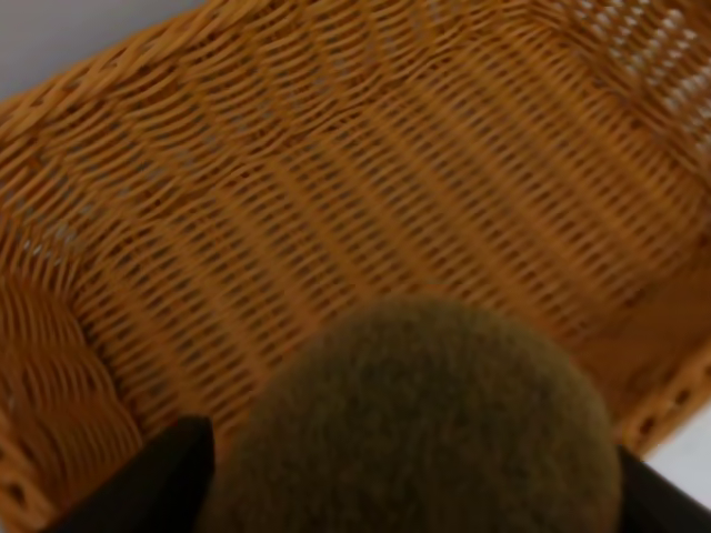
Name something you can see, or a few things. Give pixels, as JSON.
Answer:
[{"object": "brown kiwi", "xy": [428, 422]}]

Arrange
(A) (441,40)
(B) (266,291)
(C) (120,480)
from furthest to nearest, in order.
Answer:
(A) (441,40) → (B) (266,291) → (C) (120,480)

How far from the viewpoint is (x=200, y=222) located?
0.30 metres

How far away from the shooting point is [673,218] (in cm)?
31.2

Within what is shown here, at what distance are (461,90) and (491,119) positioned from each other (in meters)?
0.02

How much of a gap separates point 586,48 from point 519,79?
37mm

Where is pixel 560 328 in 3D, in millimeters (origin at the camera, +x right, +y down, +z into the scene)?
(85, 25, 290)

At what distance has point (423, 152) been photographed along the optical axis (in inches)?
12.47

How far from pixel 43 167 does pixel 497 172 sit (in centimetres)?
19.5

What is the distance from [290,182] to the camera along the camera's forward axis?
0.31 m

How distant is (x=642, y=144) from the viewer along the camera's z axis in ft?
1.06

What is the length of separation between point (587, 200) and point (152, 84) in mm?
198

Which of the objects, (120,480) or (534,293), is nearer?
(120,480)

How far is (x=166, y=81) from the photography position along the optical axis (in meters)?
0.28

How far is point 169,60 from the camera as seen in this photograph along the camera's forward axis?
10.85 inches

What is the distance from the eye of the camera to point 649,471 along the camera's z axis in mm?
96

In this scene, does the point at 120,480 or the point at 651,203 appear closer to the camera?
the point at 120,480

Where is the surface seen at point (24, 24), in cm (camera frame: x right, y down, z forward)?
(-15.8, -11.5, 31.8)
